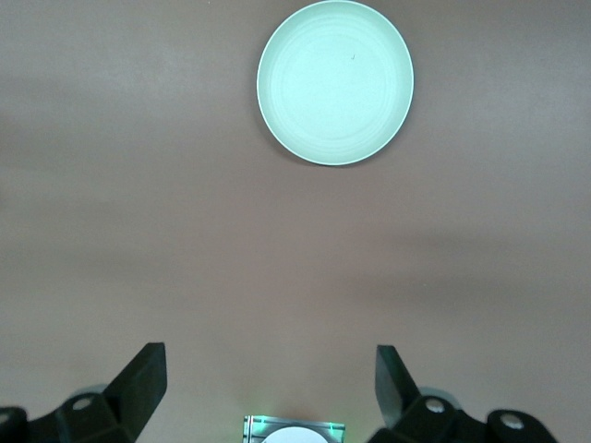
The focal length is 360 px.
distance from camera to the surface at [45, 26]: 20.7 in
est. distance the surface at [546, 283] to the surface at [332, 261]: 13.9 in
estimated depth of the surface at [491, 29]: 20.0 in
estimated depth of the surface at [332, 261]: 23.4 in
estimated depth of the surface at [565, 281]: 22.9 in
the surface at [345, 194] depth (from camera): 22.4 in
the surface at [114, 108] depth estimate: 21.7 in
dist the surface at [491, 29] to the surface at [345, 194]: 12.4 in
